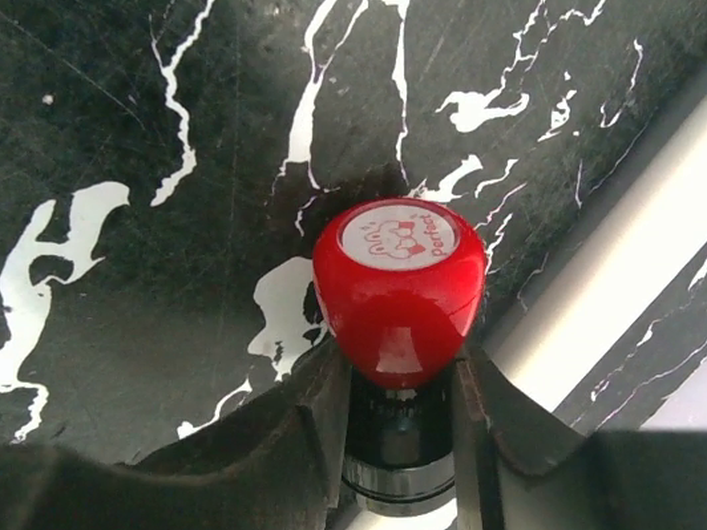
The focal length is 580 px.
1. Say which is nearer to the lens: pixel <613, 296> or pixel <451, 365>.
Measured from the camera, the closer of pixel <613, 296> and pixel <451, 365> is pixel <451, 365>.
2. What's the range from the camera to pixel <584, 178>?
The camera's distance to pixel <584, 178> comes out to 16 centimeters.
3. Would you say pixel <585, 154> or pixel <47, 79> is farther from the camera?
Comparing pixel <585, 154> with pixel <47, 79>, the object at greater depth is pixel <585, 154>.
